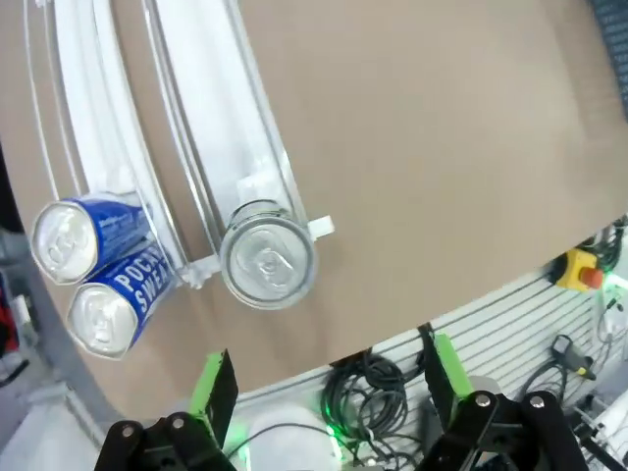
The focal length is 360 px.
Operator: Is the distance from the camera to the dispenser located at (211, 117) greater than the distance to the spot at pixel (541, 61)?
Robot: No.
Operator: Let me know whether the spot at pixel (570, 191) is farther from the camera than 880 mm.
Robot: No.
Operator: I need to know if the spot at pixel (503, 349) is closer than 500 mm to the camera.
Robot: No.
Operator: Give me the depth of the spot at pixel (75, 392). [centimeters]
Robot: About 121.2 cm.
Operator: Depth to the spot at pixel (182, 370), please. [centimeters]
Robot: That's 35.3 cm.
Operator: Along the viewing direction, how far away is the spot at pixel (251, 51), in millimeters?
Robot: Depth: 306 mm.
